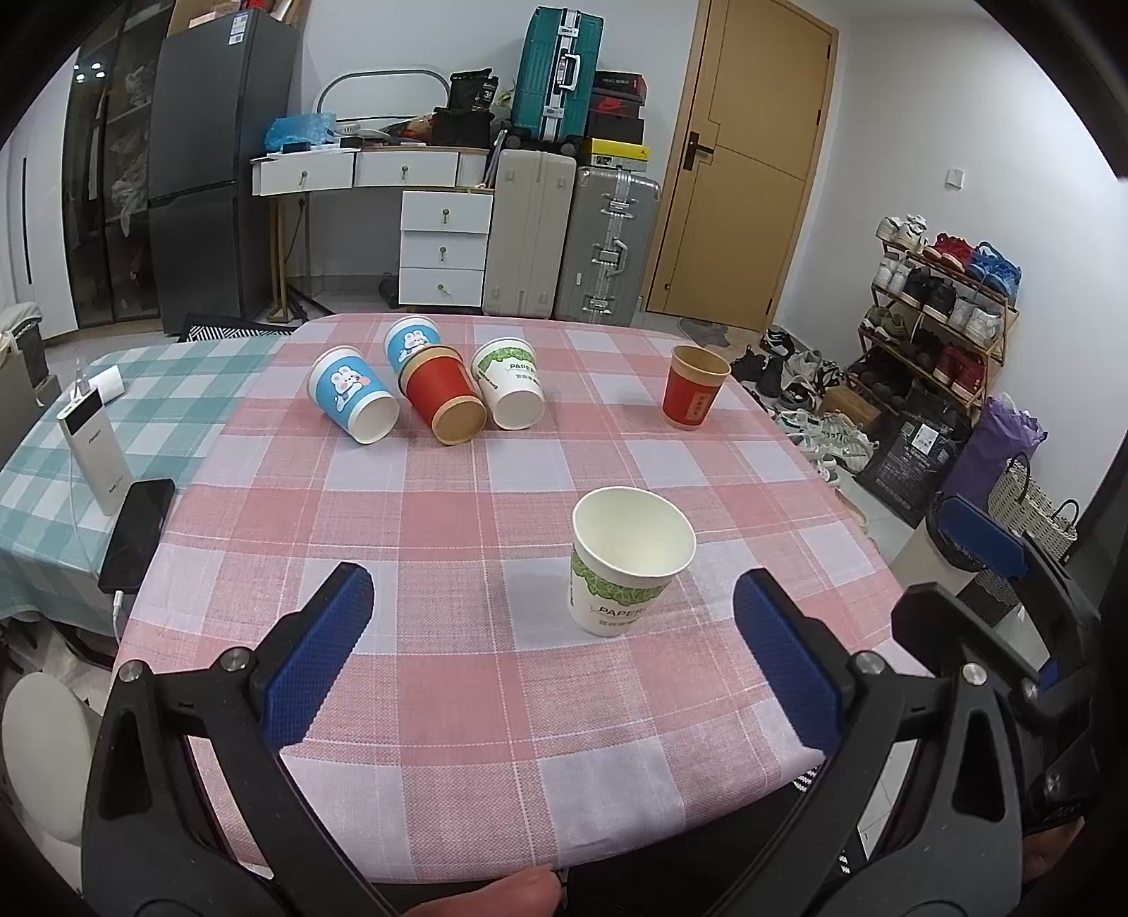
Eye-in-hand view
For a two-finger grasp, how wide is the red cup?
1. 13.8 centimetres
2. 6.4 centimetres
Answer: 2
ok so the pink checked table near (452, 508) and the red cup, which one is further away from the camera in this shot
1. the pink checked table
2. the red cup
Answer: 2
